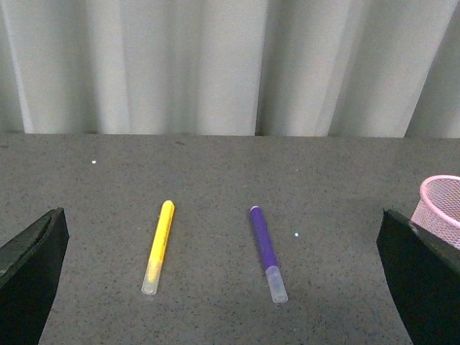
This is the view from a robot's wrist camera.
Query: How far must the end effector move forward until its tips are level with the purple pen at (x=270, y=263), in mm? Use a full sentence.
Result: Along where the gripper points, the separation between its tips and the purple pen at (x=270, y=263) is 221 mm.
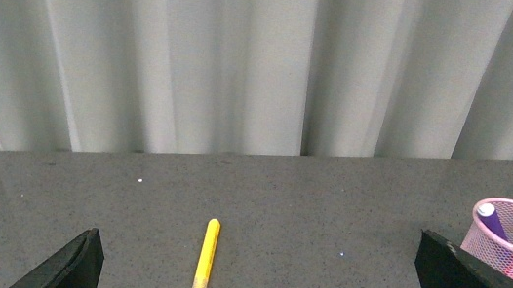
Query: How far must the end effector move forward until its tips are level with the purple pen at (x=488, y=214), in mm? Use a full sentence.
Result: Along where the gripper points, the separation between its tips and the purple pen at (x=488, y=214) is 245 mm.
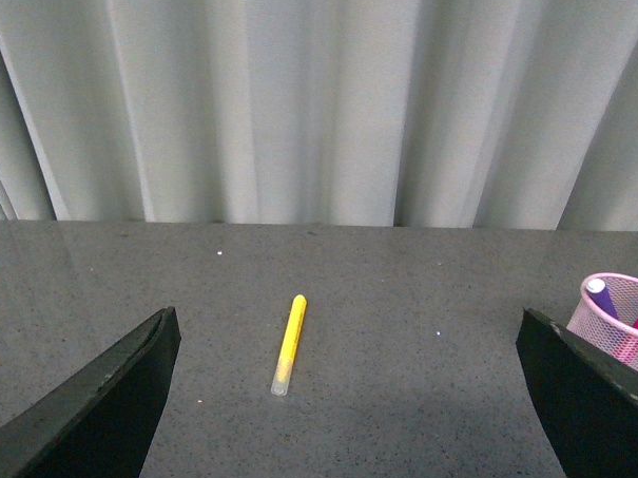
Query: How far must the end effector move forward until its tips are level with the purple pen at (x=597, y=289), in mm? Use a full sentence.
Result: Along where the gripper points, the separation between its tips and the purple pen at (x=597, y=289) is 243 mm.
